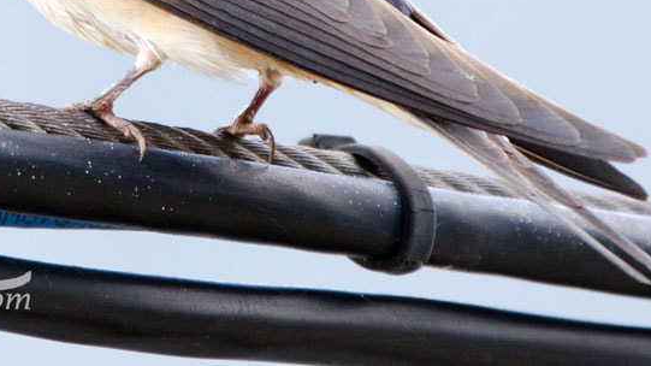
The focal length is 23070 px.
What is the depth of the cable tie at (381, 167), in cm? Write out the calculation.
Edges: (350, 136), (411, 273)
Real span ≈ 2.2 cm
Apparent span = sqrt((411 - 350)^2 + (273 - 136)^2) = 150 px
Depth = focal length * real span / apparent span = 23070 * 2.2 / 150 = 338.4 cm
